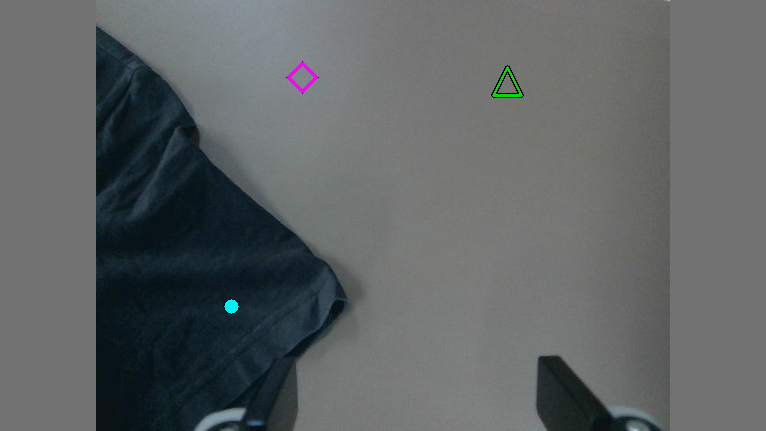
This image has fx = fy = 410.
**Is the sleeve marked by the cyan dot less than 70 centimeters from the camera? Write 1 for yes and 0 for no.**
1

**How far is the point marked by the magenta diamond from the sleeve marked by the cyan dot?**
17.3 centimeters

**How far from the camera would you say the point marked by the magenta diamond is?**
31.2 centimeters

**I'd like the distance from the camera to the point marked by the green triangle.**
29.4 centimeters

